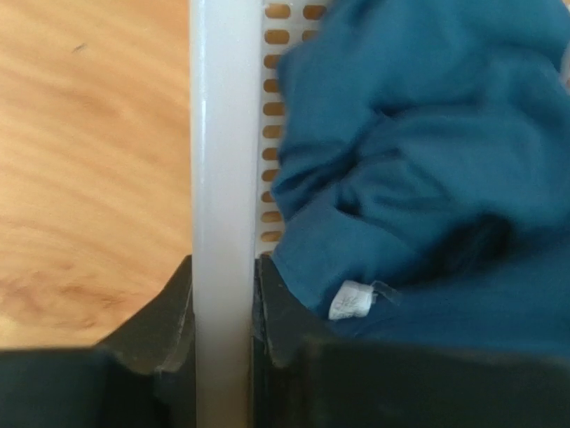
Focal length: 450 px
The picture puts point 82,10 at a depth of 16.0 cm.
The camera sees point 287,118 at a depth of 18.4 cm.
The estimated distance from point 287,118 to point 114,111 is 7.0 cm.
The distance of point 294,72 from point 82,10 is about 8.4 cm.
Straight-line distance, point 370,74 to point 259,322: 12.4 cm.
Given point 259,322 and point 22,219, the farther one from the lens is point 22,219.
